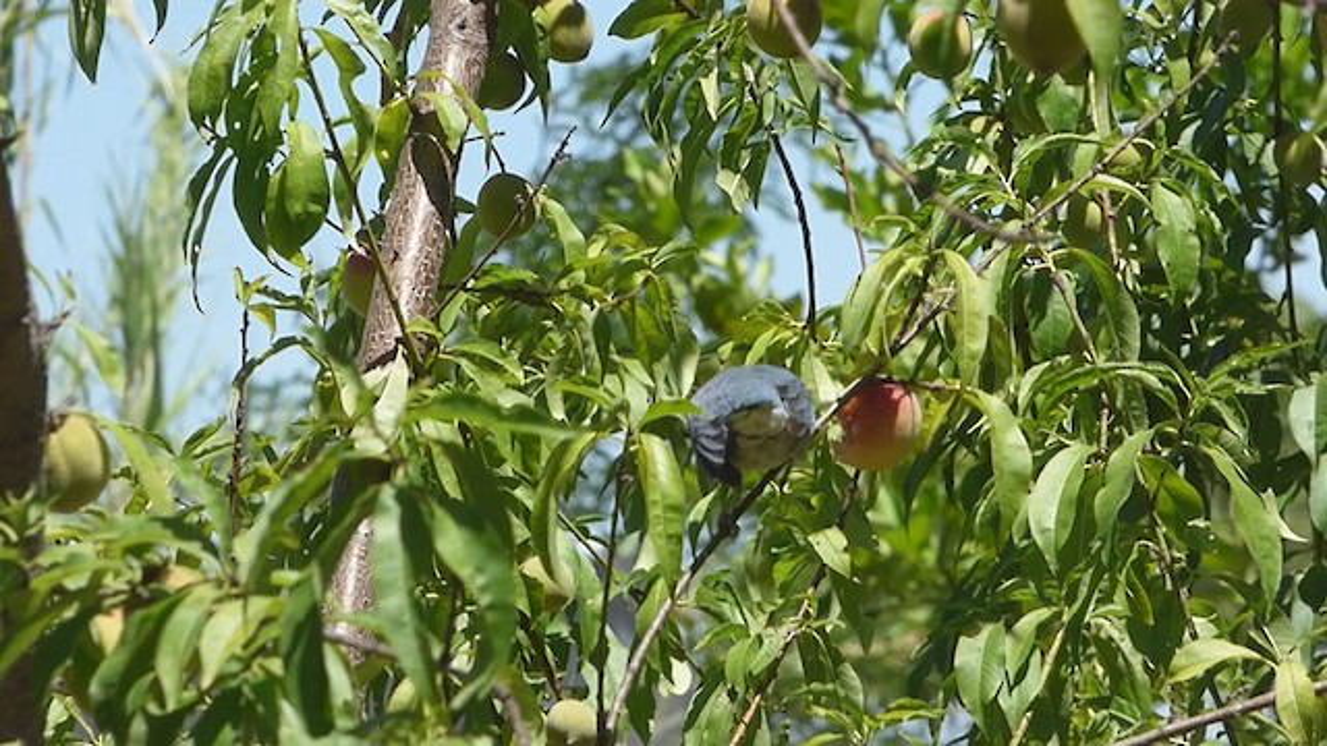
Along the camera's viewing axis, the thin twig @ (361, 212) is 186.8 centimeters out.
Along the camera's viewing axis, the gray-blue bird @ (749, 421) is 187.3 centimeters out.
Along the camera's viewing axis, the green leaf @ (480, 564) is 148.3 centimeters out.
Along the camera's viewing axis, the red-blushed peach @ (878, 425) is 197.7 centimeters out.
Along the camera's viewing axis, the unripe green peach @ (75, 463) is 167.7 centimeters out.
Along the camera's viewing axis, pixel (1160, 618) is 210.2 centimeters out.
